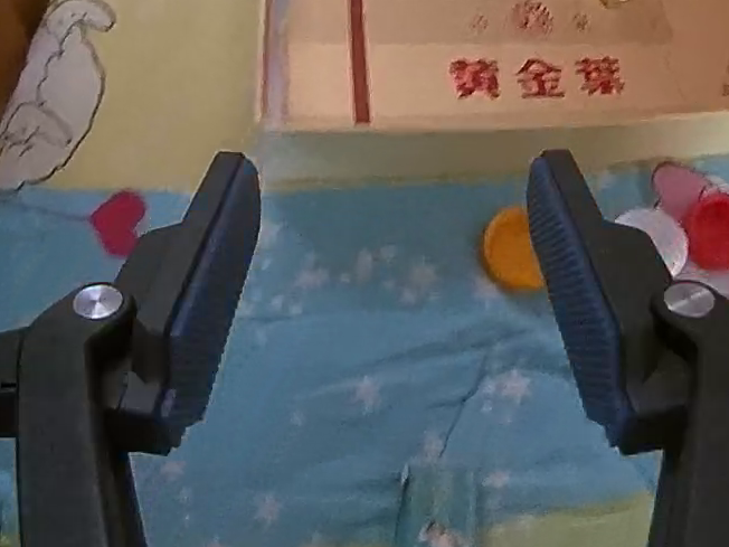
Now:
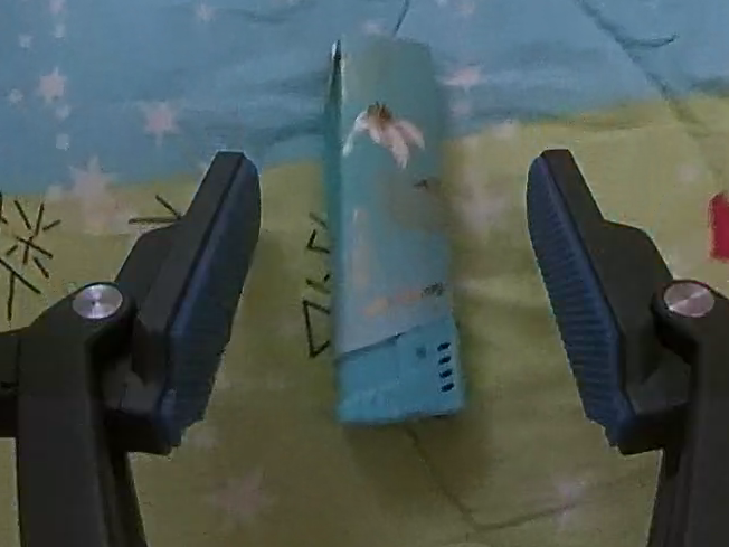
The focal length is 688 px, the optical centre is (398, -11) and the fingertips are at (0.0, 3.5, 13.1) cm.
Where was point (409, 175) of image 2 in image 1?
out of view
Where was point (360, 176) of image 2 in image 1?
out of view
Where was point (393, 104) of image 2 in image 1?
[445, 520]
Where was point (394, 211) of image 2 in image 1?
out of view
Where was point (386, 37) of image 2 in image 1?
[442, 453]
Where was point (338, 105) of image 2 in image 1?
[405, 519]
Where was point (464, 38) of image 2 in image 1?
[501, 442]
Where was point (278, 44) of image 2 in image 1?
[358, 445]
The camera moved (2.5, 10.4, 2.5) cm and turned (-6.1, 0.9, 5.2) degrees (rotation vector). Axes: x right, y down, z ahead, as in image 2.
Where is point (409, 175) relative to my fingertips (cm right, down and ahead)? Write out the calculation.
Same point in image 1: out of view, so can't triangulate
Depth by eye ≈ 12.9 cm
Right of the camera = (x − centre x) × depth ÷ focal length = (409 − 398) × 12.9 ÷ 688 = 0.2 cm
Down from the camera = (y − centre y) × depth ÷ focal length = (175 − (-11)) × 12.9 ÷ 688 = 3.5 cm
Offset = (right, down, depth) − fingertips = (0.2, 3.5, 12.9) − (0.0, 3.5, 13.1) = (0.2, 0.0, -0.2) cm
Between the fingers? yes
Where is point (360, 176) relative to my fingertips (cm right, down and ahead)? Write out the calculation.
Same point in image 1: out of view, so can't triangulate
Depth by eye ≈ 12.7 cm
Right of the camera = (x − centre x) × depth ÷ focal length = (360 − 398) × 12.7 ÷ 688 = -0.7 cm
Down from the camera = (y − centre y) × depth ÷ focal length = (176 − (-11)) × 12.7 ÷ 688 = 3.5 cm
Offset = (right, down, depth) − fingertips = (-0.7, 3.5, 12.7) − (0.0, 3.5, 13.1) = (-0.7, 0.0, -0.4) cm
Between the fingers? yes
